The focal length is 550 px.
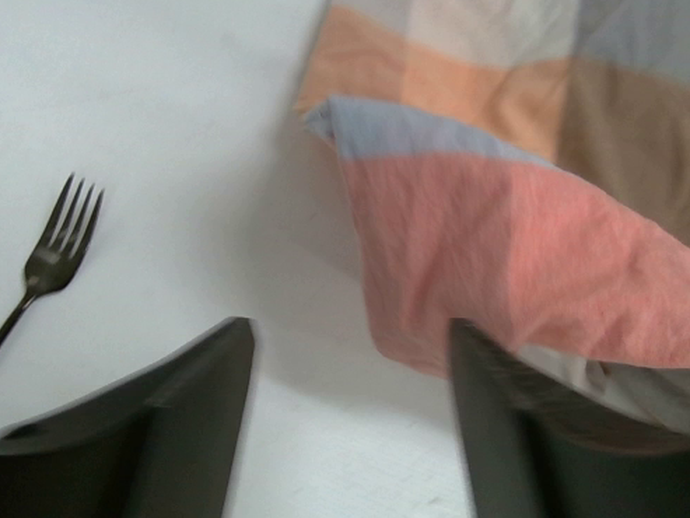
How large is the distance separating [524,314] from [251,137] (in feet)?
0.605

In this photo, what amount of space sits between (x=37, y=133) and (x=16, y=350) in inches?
4.41

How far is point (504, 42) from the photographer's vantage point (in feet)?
1.107

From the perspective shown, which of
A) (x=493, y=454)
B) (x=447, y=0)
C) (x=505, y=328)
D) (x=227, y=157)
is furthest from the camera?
(x=447, y=0)

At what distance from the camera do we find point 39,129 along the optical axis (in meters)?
0.292

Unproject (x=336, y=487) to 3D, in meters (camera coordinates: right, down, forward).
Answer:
(-0.004, 0.114, 0.271)

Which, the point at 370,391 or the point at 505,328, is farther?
the point at 370,391

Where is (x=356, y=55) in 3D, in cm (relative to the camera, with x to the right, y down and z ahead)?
(0.7, -11.9, 32.2)

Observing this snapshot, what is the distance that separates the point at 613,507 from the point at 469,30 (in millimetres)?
336

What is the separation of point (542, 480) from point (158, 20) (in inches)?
12.72

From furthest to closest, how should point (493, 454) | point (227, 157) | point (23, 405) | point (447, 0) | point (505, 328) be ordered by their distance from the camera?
point (447, 0) > point (227, 157) > point (23, 405) > point (505, 328) > point (493, 454)

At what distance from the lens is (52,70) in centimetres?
30.0

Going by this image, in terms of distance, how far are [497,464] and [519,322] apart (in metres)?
0.107

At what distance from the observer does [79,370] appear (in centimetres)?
26.8

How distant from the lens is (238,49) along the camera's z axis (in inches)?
12.48

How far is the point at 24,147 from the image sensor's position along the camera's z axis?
0.289 meters

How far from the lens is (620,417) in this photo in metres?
0.080

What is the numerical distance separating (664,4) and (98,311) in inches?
14.83

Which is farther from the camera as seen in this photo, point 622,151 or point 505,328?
point 622,151

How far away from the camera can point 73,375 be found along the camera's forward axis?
0.878 feet

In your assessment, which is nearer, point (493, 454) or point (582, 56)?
point (493, 454)

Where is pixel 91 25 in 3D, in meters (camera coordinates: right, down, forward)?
(-0.140, -0.129, 0.308)

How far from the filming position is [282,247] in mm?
295
